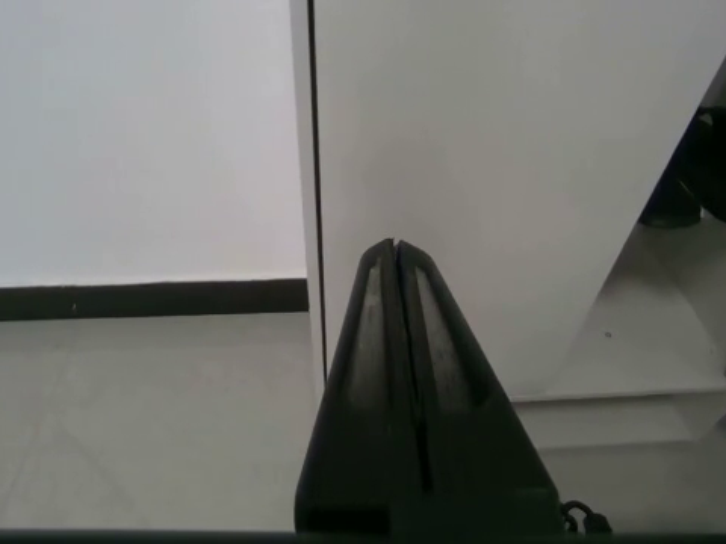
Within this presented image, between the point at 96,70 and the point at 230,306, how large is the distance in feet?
1.382

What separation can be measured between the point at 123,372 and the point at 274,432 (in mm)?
277

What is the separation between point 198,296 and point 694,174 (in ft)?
2.406

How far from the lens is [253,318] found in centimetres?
88.0

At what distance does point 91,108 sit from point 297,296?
1.378 feet

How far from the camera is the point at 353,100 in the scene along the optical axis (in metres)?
0.314

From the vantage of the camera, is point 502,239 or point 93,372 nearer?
point 502,239

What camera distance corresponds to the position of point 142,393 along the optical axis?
77.4cm

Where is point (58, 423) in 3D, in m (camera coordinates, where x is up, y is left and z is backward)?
(-0.231, 0.463, -0.735)

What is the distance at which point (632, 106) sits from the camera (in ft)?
1.121

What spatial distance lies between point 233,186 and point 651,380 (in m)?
0.626

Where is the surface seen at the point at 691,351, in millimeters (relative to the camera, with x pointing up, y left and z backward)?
(-109, -452, -679)

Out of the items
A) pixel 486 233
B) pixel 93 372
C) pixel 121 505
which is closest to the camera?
pixel 486 233

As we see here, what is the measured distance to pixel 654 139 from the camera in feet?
1.191

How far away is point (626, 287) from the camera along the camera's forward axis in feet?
2.476

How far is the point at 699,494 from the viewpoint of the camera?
70.2 centimetres

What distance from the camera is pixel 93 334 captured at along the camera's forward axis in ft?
2.775

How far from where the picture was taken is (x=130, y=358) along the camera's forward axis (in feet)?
2.678

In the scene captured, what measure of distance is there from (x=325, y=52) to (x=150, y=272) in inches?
24.94

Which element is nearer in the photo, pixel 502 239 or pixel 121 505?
pixel 502 239

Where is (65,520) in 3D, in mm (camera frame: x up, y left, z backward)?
(-322, 384, -622)

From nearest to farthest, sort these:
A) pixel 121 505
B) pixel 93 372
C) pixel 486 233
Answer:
pixel 486 233, pixel 121 505, pixel 93 372

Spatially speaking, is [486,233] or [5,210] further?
[5,210]
